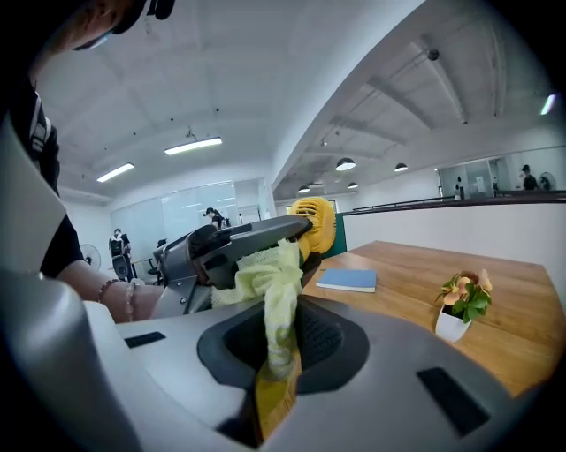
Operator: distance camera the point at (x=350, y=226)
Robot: About 116.2 centimetres
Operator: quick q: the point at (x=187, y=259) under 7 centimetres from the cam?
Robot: No
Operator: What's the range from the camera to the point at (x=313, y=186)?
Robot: About 558.7 centimetres
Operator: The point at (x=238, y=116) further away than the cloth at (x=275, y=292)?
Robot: Yes
